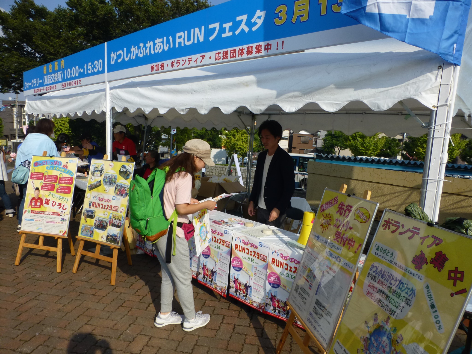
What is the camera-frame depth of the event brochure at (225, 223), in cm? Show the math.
Opposite edges: (211, 222), (244, 222)
Actual size across the view ≈ 32.8 cm
Size in the image = 244 - 211 = 33 px
Focal length ≈ 330 px
Depth = focal length * actual size / size in the image = 330 * 32.8 / 33 = 328.0 cm
